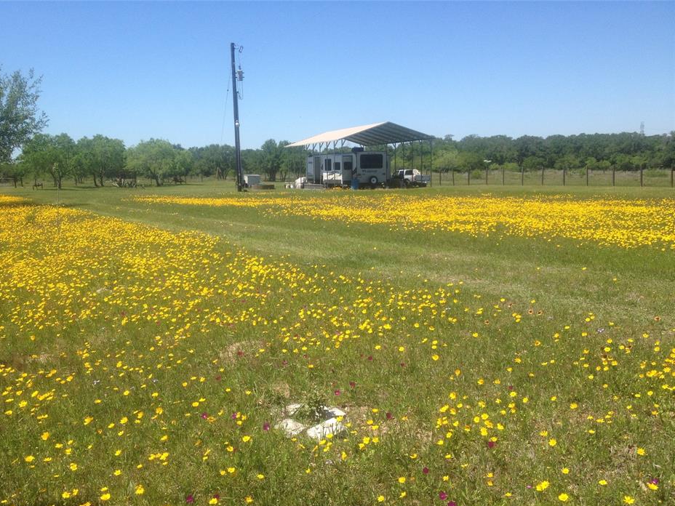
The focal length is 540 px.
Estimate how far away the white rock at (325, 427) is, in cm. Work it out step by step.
Opposite edges: (307, 436), (343, 420)
Physical size ≈ 32.1 cm
Size in pixels = √((343 - 307)² + (436 - 420)²) = 39 px
Distance from the camera = focal length · physical size / size in pixels = 540 · 32.1 / 39 = 444.5 cm
